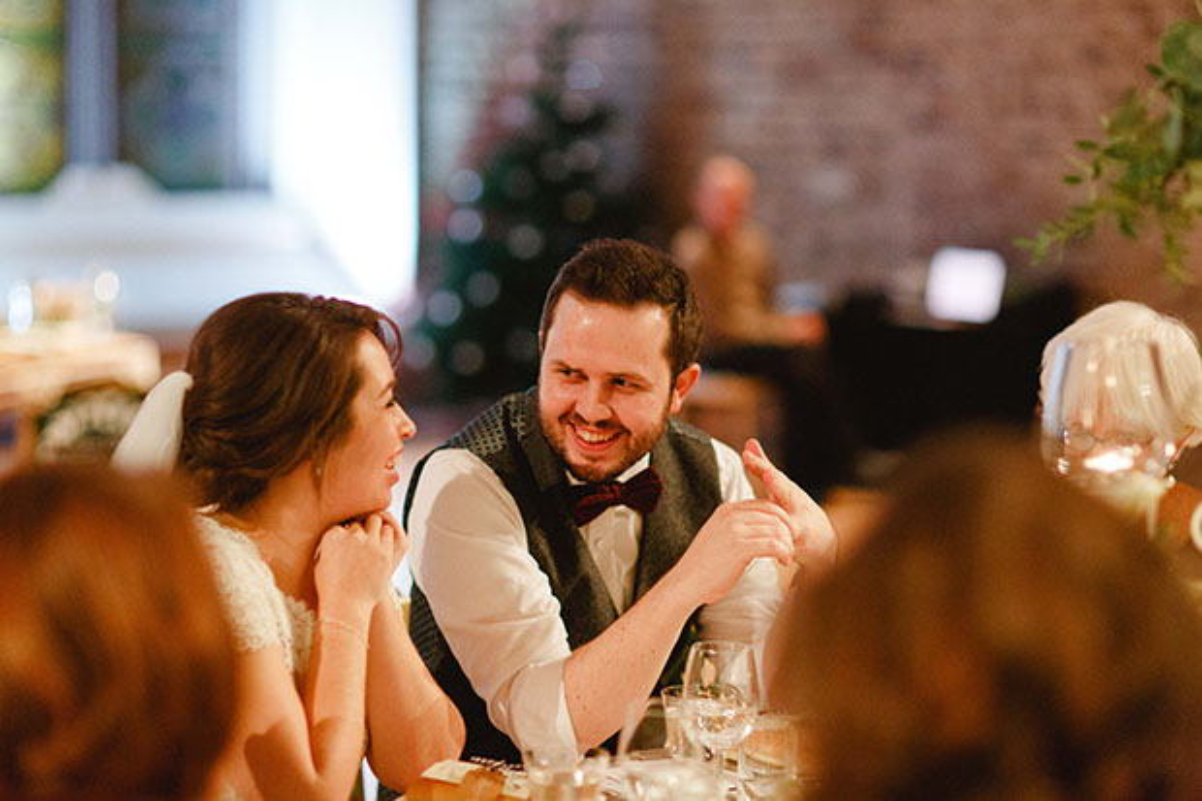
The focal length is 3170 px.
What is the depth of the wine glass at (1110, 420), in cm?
360.5
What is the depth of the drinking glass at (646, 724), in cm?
323.8
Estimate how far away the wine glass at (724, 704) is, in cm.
338.2
